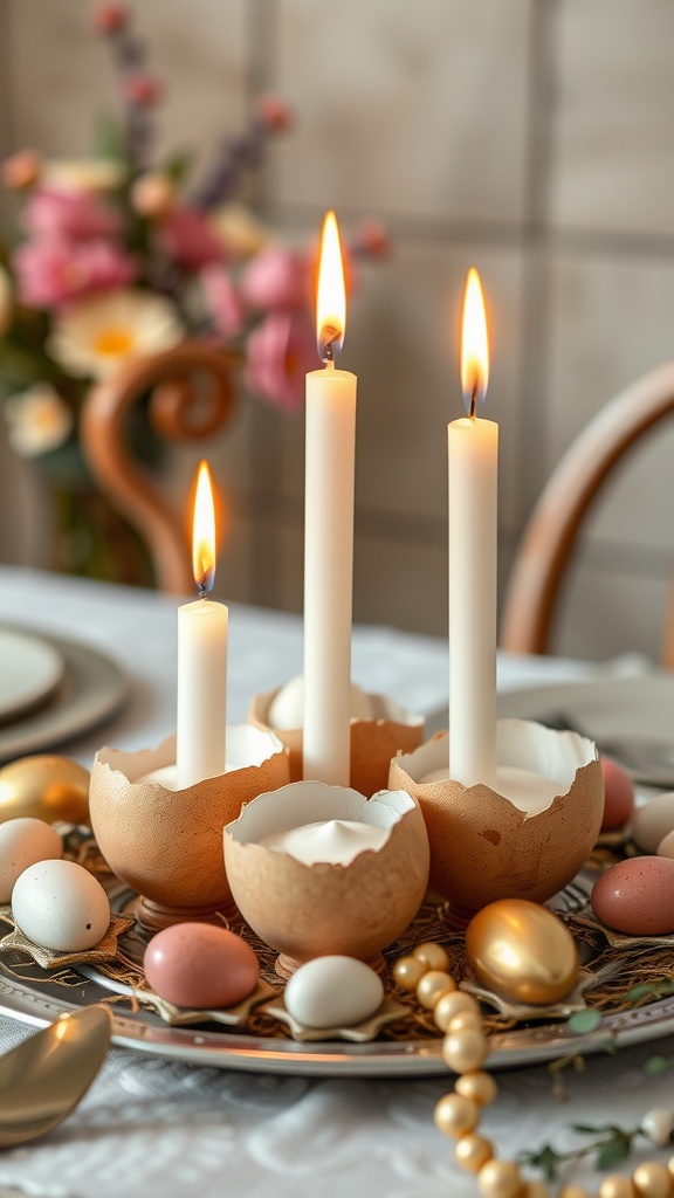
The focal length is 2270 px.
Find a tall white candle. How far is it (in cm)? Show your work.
Position in the image: (328, 534)
Endpoints: (328, 783), (332, 217)
Apparent size = sqrt((332 - 328)**2 + (783 - 217)**2) = 566 px
Physical size ~ 25.4 cm
Distance from the camera = focal length * physical size / apparent size = 2270 * 25.4 / 566 = 101.9 cm
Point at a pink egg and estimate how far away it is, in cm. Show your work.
Position in the image: (200, 965)
Endpoints: (143, 962), (258, 973)
Apparent size = sqrt((258 - 143)**2 + (973 - 962)**2) = 116 px
Physical size ~ 4.8 cm
Distance from the camera = focal length * physical size / apparent size = 2270 * 4.8 / 116 = 93.9 cm
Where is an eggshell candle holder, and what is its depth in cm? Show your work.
Position in the image: (499, 826)
Endpoints: (432, 849), (599, 780)
Apparent size = sqrt((599 - 432)**2 + (849 - 780)**2) = 181 px
Physical size ~ 8.0 cm
Distance from the camera = focal length * physical size / apparent size = 2270 * 8.0 / 181 = 100.3 cm
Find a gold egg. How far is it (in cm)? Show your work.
Position in the image: (522, 951)
Endpoints: (473, 917), (572, 986)
Apparent size = sqrt((572 - 473)**2 + (986 - 917)**2) = 121 px
Physical size ~ 5.0 cm
Distance from the camera = focal length * physical size / apparent size = 2270 * 5.0 / 121 = 93.8 cm
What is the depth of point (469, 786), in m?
0.99
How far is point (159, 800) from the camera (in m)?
0.99
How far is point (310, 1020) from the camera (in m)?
0.92
